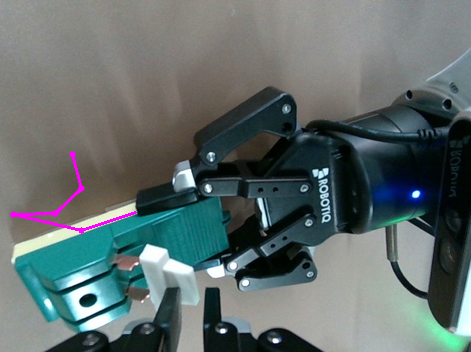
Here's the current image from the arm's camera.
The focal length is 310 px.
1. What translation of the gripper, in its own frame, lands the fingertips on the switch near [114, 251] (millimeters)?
42mm to the left, 29mm up, 8mm forward
